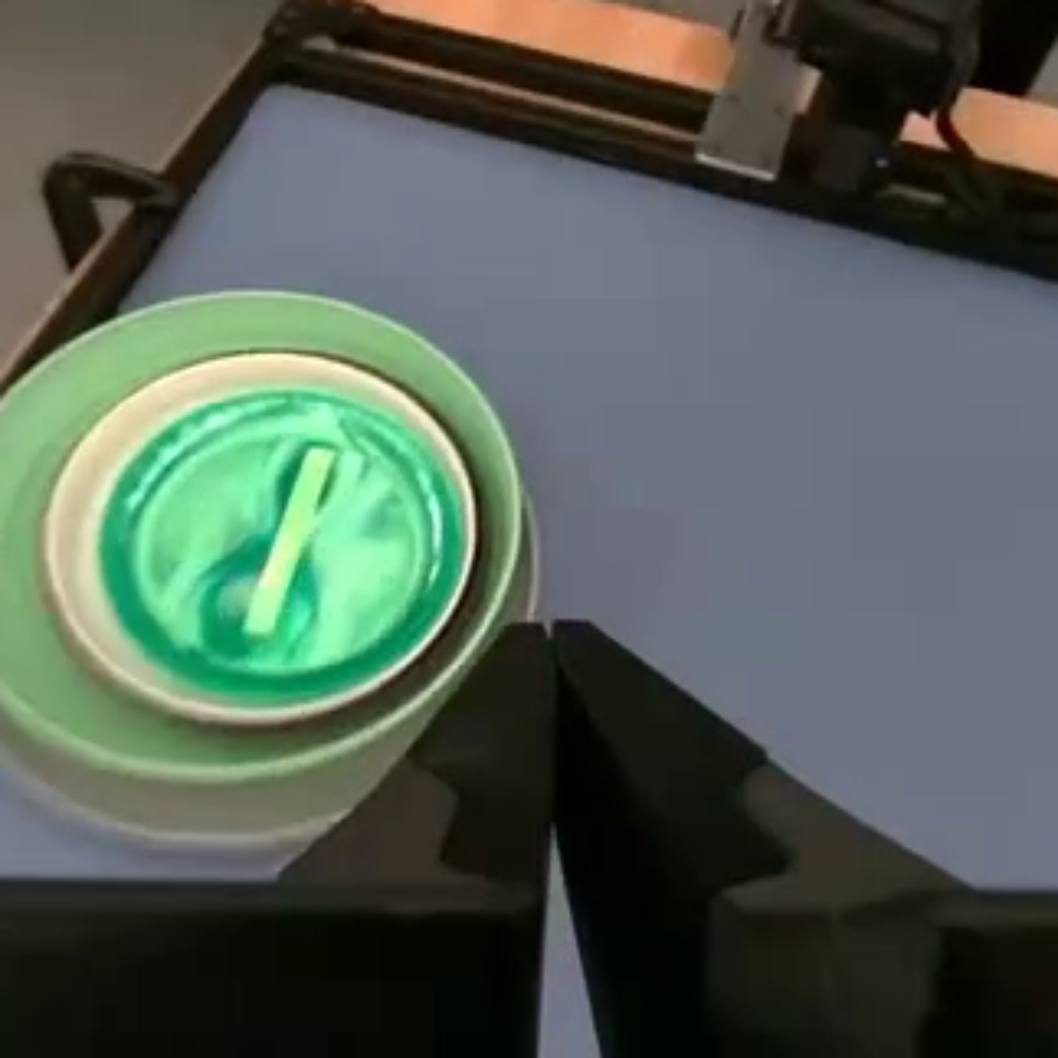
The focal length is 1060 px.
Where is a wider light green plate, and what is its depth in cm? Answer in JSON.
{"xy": [1, 568], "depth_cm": 44.7}
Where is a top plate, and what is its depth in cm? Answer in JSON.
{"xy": [263, 551], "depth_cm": 47.1}
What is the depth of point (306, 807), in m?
0.41
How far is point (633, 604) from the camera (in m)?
0.49
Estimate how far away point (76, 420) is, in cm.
49.2
